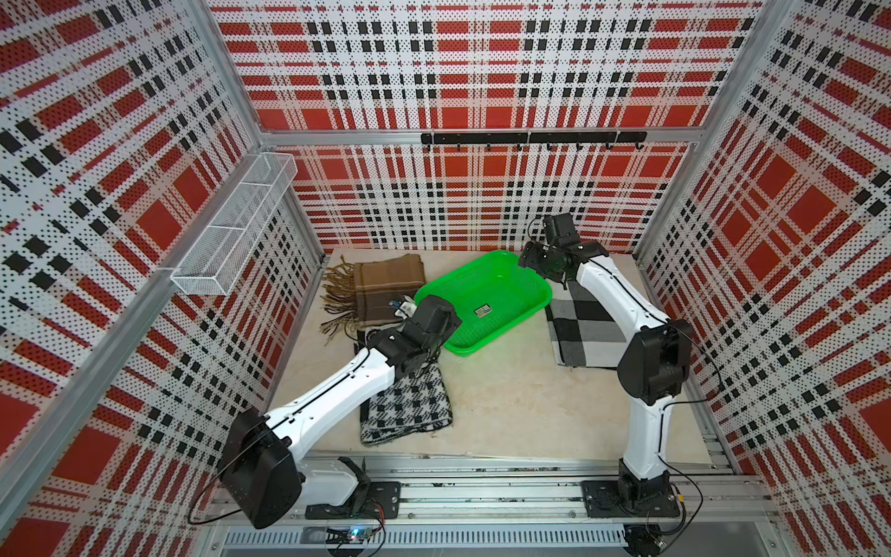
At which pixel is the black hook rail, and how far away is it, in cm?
(611, 139), 90.5 cm
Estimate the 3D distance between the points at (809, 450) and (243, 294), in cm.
129.5
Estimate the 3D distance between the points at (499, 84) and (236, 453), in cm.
89.3
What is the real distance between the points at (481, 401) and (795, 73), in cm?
98.8
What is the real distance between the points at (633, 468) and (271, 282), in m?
1.024
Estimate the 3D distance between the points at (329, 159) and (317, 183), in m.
0.106
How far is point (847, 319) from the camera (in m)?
0.599
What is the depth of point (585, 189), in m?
1.087
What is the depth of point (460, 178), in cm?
105.3
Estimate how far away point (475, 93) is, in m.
0.846
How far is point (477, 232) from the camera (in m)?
1.239
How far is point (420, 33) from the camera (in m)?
0.748
